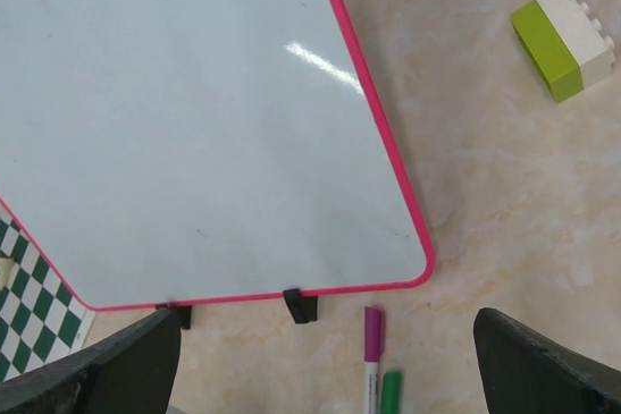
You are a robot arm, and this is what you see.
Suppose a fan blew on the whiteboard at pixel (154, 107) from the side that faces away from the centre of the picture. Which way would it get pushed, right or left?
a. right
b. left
a

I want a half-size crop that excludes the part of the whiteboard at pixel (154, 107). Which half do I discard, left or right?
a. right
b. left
b

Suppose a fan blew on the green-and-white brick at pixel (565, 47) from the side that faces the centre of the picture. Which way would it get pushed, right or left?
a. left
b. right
b

